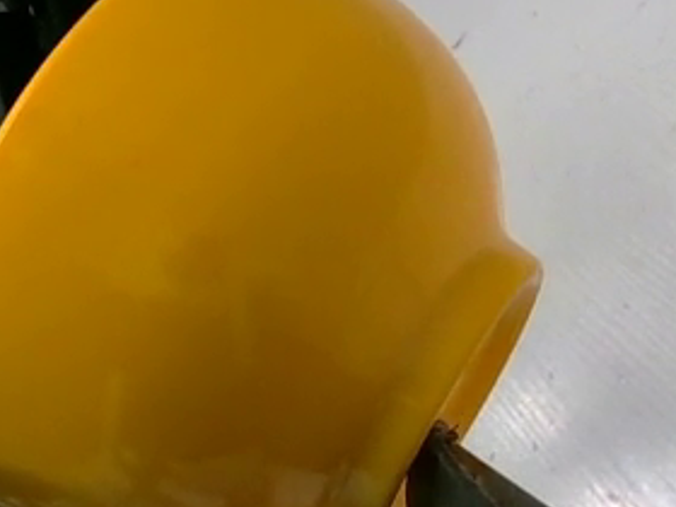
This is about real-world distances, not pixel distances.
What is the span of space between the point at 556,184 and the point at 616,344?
0.301 ft

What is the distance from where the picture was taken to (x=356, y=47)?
13.1 centimetres

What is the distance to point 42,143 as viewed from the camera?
0.112 m

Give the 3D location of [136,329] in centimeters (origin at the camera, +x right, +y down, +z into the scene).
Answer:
(-2.4, 0.9, 11.1)

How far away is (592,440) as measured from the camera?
1.505 feet

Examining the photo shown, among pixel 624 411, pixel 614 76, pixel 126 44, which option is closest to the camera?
pixel 126 44

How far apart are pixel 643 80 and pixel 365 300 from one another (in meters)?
0.407

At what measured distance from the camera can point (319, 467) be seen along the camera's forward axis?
0.127 meters

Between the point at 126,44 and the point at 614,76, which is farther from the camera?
the point at 614,76

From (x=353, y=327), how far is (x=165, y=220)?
0.092 ft

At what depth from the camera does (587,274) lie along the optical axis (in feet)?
1.588

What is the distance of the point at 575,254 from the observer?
491mm

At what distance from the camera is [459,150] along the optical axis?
13.7cm

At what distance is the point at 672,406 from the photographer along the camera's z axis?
440 millimetres

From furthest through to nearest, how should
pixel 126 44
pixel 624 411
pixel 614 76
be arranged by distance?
pixel 614 76 → pixel 624 411 → pixel 126 44

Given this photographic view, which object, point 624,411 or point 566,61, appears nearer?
point 624,411

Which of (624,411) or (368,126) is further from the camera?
(624,411)

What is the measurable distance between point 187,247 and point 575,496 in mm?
385

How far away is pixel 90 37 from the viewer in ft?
0.382

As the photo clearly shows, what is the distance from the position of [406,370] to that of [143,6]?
0.058 m

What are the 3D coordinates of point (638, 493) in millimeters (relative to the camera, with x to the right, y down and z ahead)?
(133, 109, 438)

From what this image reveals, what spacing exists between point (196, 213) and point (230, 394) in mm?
23

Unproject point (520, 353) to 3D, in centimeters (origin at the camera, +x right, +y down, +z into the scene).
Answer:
(9.1, 5.2, 49.6)
